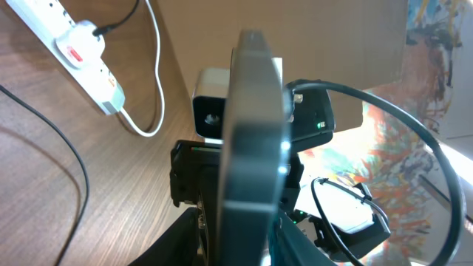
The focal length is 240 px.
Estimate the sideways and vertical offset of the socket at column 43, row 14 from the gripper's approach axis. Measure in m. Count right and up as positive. -0.248, 0.076
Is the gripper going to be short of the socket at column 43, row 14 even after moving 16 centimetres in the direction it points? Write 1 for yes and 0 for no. 1
